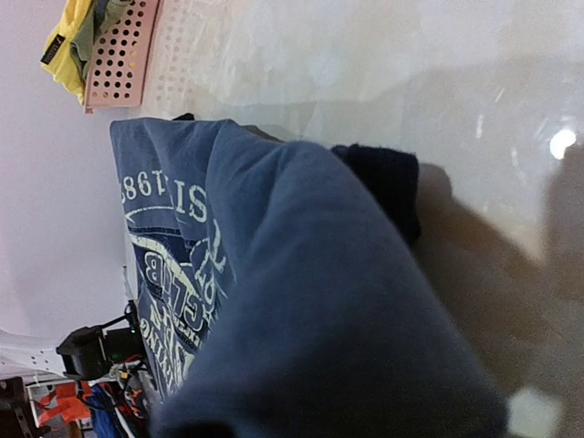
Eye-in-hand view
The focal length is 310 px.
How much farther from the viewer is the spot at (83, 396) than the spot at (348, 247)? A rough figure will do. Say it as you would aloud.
five hundred sixty-seven millimetres
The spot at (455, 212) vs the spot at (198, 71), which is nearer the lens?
the spot at (455, 212)
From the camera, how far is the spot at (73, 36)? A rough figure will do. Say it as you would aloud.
two hundred sixty-one millimetres
